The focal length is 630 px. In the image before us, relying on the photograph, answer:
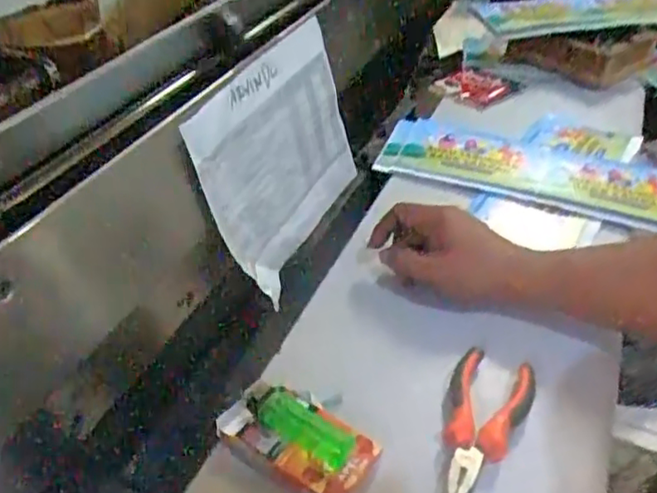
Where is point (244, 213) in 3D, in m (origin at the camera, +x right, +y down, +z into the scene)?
(-0.081, -0.031, 0.600)

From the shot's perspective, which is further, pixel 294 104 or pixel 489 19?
pixel 489 19

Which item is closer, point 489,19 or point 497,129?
point 497,129

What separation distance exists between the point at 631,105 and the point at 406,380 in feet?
1.916

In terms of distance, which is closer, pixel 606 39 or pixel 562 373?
pixel 562 373

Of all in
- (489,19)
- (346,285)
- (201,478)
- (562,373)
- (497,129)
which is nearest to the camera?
(201,478)

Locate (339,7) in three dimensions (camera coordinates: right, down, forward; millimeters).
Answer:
(14, -322, 859)

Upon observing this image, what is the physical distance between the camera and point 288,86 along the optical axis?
69.4 cm

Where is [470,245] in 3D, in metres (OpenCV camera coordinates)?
(0.119, -0.001, 0.543)

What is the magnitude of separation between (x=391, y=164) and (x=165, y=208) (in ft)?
0.912

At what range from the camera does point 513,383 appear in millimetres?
475

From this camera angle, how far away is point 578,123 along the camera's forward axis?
816 mm

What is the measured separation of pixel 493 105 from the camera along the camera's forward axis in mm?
862

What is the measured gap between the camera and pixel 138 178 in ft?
1.722

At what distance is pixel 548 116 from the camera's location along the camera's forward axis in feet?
2.730

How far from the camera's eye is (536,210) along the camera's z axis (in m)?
0.665

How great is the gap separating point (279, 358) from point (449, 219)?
189 millimetres

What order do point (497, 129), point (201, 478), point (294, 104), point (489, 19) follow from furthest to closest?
point (489, 19)
point (497, 129)
point (294, 104)
point (201, 478)

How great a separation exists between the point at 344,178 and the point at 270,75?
20.3 cm

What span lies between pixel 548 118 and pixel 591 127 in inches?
2.03

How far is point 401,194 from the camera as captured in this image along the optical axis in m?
0.686

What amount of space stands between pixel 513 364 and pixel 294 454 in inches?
7.49

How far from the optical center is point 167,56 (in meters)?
0.600
